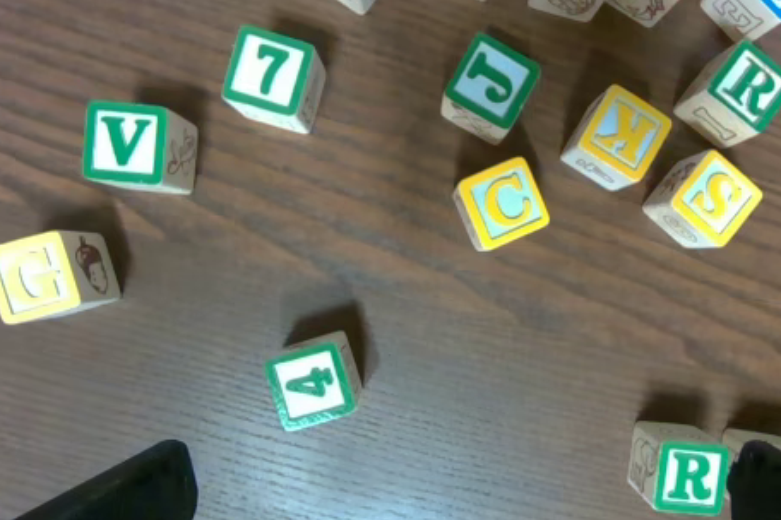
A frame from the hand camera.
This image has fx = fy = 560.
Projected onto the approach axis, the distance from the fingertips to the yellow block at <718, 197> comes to 14.9 cm.
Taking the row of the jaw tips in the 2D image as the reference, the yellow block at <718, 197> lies above it.
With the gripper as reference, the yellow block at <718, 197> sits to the right.
